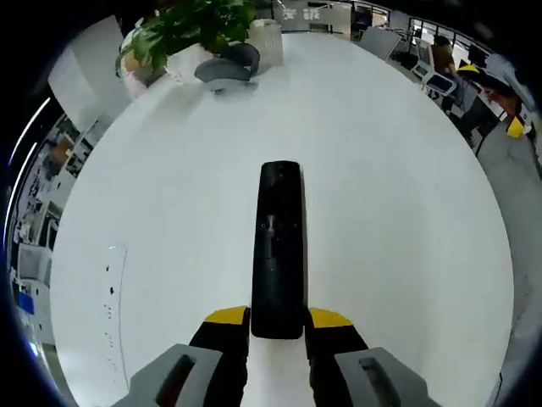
(1) Work out how far the long black remote control at pixel (279, 250) is from the camera's viewpoint. Answer in millimetres.
Solution: I'd say 144 millimetres.
(2) Checking: how far is the point at (421, 207) from the white table at pixel (169, 195)? Answer in millimetres.
Solution: Just about 305 millimetres.
(3) Of the two, the white table at pixel (169, 195) and the point at (179, 127), which one is farther back?
Solution: The point at (179, 127) is deeper.
